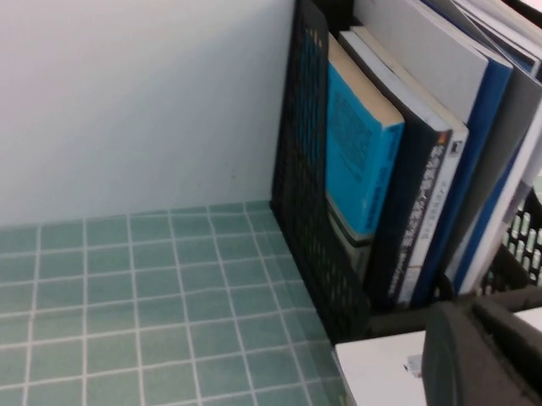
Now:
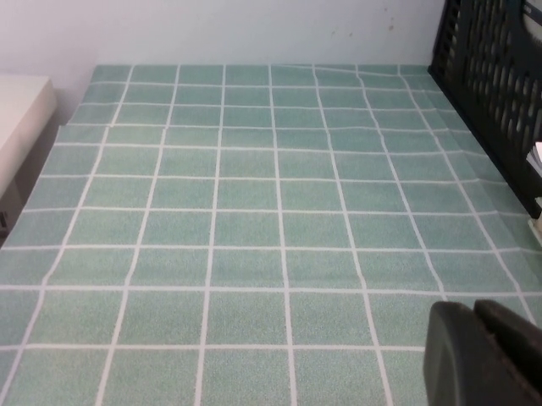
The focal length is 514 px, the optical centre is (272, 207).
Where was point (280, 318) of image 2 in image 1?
out of view
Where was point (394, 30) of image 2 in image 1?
[237, 177]
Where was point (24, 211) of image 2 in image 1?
out of view
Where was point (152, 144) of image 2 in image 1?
[21, 342]
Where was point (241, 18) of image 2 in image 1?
[97, 183]
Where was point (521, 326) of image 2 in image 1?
on the gripper
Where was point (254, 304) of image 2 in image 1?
out of view
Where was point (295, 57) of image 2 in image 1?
[152, 205]
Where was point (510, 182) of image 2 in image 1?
[330, 340]
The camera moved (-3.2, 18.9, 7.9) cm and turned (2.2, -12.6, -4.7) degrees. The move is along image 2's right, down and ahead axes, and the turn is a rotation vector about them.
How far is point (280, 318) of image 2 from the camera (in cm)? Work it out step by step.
Match in image 1: out of view, so can't triangulate
Estimated depth ~ 31.6 cm
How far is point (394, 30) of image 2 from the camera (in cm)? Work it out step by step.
Match in image 1: (237, 177)
Lens distortion: small
Corrected for the turn = (237, 177) rotated by (-2.2, 12.6, 4.7) degrees = (352, 199)
Parallax in y = 199 - 30 = 169 px
Pixels from centre = 199 - 207 = -8 px
Depth = (focal length * move down - pixels from centre * move ahead) / parallax = (514 * 18.9 - (-8) * 7.9) / 169 = (9714.6 - (-63.2)) / 169 = 9777.8 / 169 = 57.9 cm
